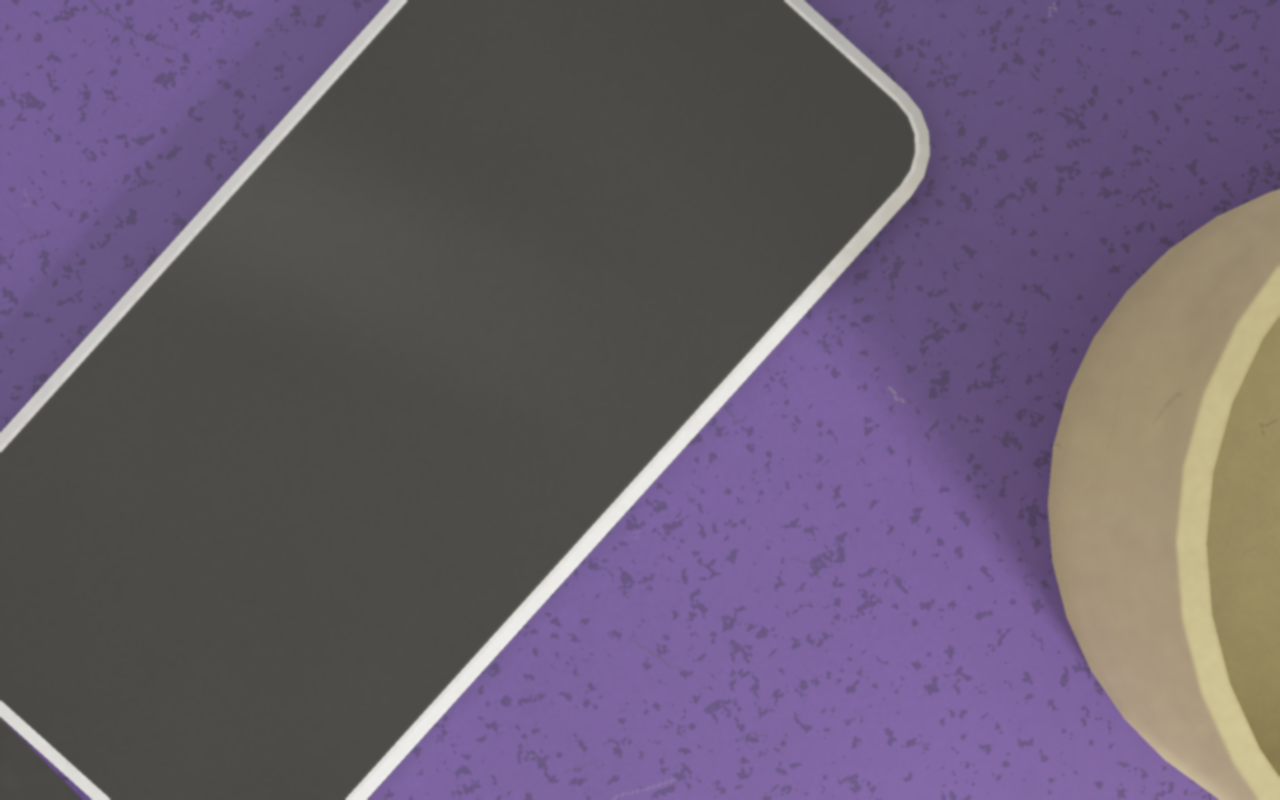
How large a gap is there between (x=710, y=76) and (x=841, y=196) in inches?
0.92

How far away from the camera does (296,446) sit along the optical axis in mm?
317

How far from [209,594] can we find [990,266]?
0.114 metres

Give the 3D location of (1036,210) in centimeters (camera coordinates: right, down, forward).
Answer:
(5.4, -2.6, 32.5)

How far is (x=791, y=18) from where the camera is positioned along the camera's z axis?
12.47 inches

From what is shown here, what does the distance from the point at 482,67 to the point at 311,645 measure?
3.14 inches

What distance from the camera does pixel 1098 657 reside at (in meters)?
0.312

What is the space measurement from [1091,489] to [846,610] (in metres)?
0.045

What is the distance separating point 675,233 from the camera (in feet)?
1.040

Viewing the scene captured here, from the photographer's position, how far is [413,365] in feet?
1.040

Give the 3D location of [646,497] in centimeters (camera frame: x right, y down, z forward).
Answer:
(0.1, 1.3, 32.5)

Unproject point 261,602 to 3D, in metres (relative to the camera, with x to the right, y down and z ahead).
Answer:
(-0.050, 0.027, 0.317)

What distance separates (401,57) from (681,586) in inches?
3.16

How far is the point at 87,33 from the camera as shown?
0.325 m

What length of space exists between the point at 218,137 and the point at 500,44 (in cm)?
4.1

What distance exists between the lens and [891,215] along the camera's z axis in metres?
0.318

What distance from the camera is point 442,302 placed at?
31.7 cm

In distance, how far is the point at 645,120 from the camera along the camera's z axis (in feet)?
1.039
